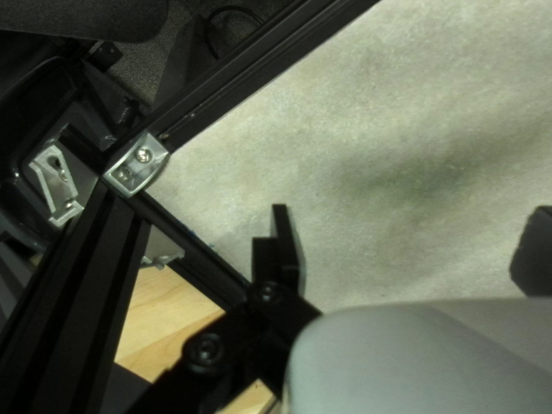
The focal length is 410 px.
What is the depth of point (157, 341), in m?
0.34
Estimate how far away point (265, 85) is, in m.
0.21
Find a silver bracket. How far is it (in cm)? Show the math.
Location: (132, 171)
Opposite edges: (115, 188), (158, 141)
Size in the image = √((158 − 115)² + (188 − 141)²) = 64 px
Physical size ≈ 3.4 cm
Depth = focal length × physical size ÷ size in the image = 410 × 3.4 ÷ 64 = 21.8 cm
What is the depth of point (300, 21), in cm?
19.0
